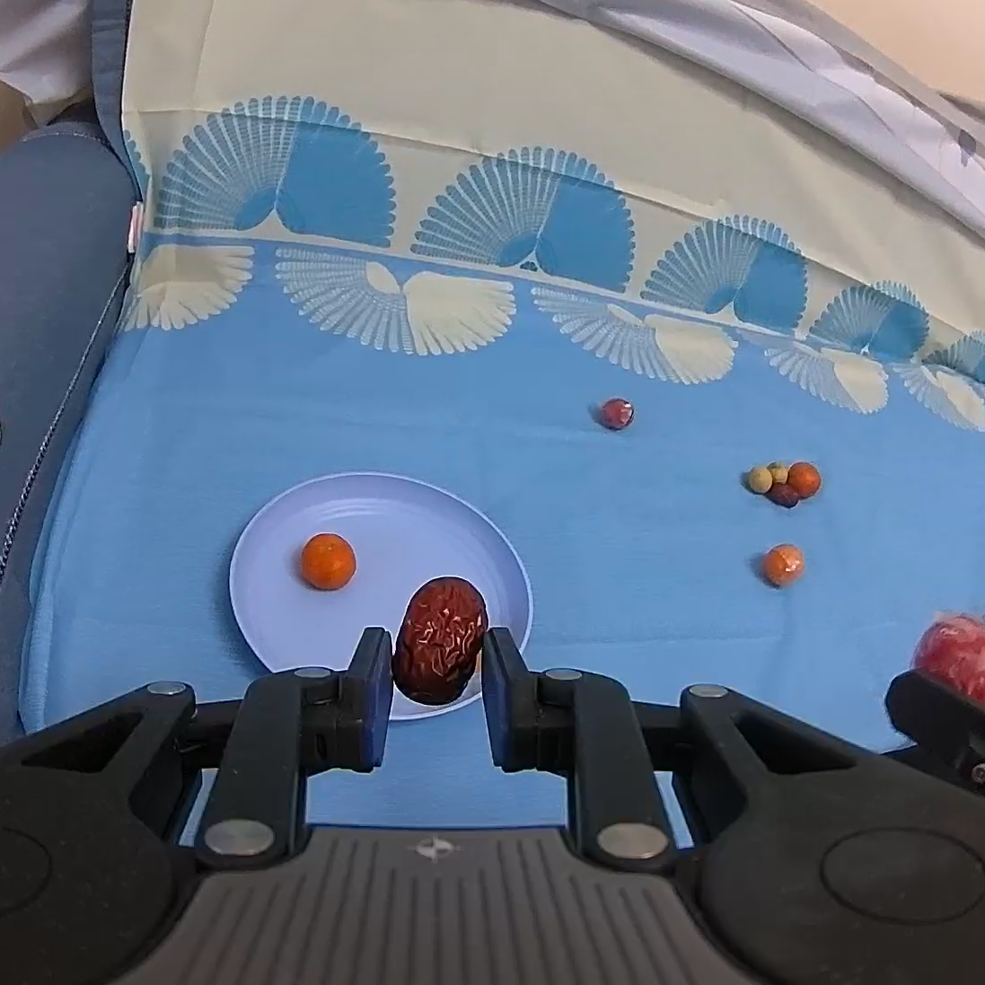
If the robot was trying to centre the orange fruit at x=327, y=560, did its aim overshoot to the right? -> Yes
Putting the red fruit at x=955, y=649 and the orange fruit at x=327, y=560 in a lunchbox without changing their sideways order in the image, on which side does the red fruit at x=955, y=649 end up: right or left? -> Right
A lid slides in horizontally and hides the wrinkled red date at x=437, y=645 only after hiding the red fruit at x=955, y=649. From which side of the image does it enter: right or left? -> Right
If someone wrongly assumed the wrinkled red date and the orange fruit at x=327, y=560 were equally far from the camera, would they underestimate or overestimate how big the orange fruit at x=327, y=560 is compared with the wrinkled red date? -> Underestimate
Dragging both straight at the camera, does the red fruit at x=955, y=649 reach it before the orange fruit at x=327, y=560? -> Yes
